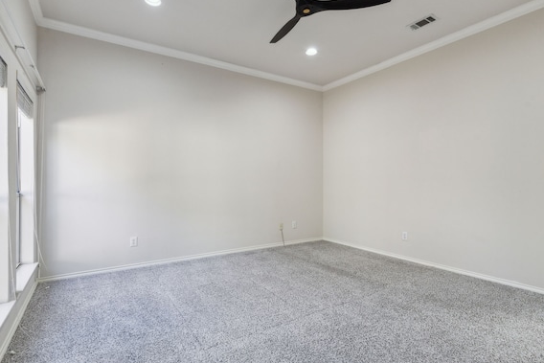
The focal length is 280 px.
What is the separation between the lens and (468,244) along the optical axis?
10.8 feet

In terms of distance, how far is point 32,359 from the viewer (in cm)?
161

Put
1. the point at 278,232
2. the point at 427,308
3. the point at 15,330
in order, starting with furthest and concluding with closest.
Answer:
the point at 278,232 > the point at 427,308 > the point at 15,330

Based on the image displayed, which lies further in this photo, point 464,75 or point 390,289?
point 464,75

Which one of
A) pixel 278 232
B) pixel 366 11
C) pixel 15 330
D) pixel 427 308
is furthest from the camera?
pixel 278 232

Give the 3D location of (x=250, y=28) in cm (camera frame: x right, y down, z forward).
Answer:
(-25, -171, 316)

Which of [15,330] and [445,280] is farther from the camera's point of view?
[445,280]

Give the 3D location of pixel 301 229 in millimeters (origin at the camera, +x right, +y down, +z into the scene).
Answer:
(490, 818, 4847)

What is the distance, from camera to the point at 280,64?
4.16 meters

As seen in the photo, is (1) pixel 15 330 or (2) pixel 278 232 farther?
(2) pixel 278 232

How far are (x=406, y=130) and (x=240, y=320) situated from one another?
10.6ft

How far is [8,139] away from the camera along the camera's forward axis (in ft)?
6.22

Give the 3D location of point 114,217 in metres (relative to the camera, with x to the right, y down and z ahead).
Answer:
(-1.84, 0.42, 3.22)

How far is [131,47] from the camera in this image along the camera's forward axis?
336cm

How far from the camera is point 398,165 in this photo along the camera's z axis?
13.1 ft

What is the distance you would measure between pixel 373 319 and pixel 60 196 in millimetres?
3258

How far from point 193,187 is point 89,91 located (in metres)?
1.62

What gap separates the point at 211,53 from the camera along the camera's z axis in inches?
147

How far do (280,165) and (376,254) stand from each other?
1964 millimetres

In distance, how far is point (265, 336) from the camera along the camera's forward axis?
1.92 m

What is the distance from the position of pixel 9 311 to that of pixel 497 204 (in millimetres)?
4310

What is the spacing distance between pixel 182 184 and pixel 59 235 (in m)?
1.43

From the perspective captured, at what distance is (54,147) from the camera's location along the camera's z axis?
9.61 feet
